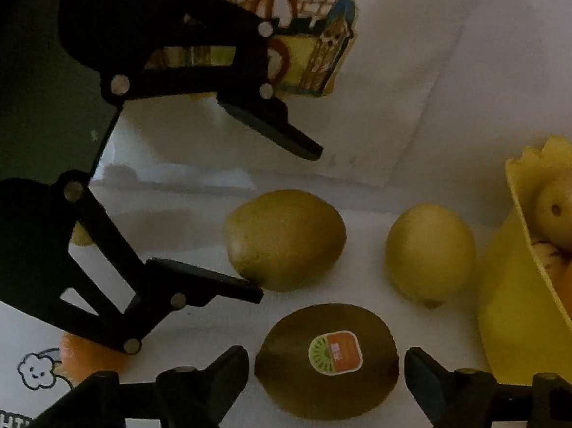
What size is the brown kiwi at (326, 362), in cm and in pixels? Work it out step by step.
Physical size ≈ 5.6 cm
Edges: (255, 362), (398, 362)
Apparent size = 398 - 255 = 143 px
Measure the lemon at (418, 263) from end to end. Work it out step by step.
Physical size ≈ 5.4 cm
Edges: (395, 287), (461, 221)
Apparent size = √((461 - 395)² + (287 - 221)²) = 93 px
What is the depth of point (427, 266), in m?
0.194
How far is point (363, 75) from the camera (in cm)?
17.3
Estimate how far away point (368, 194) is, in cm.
24.3
